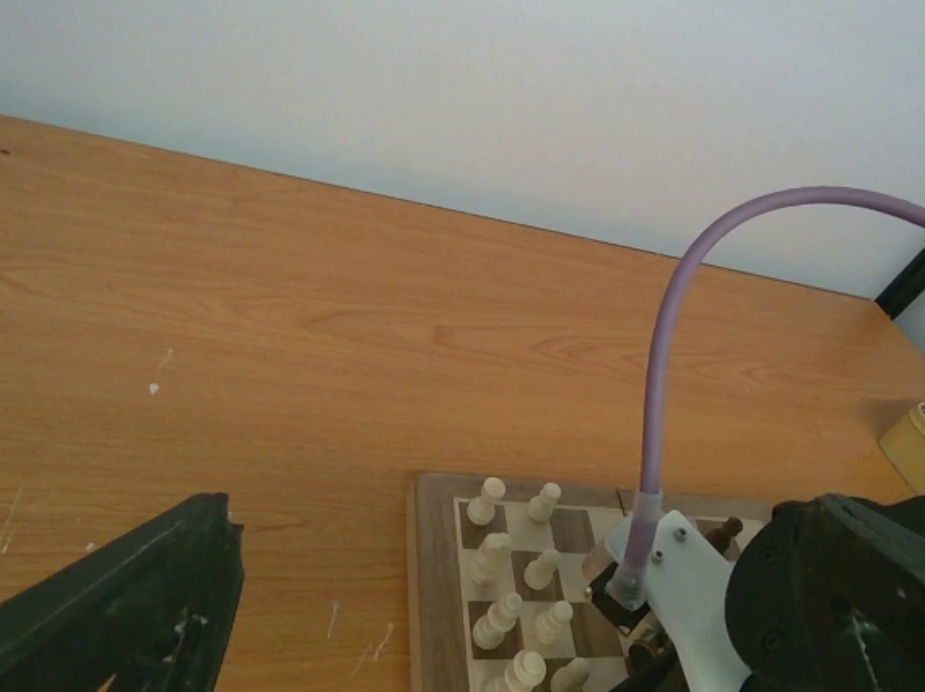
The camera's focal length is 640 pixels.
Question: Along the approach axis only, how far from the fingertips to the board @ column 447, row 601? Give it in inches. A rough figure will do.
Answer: 7

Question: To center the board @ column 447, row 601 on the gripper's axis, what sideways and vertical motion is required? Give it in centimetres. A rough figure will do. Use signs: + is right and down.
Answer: (-4, 22)

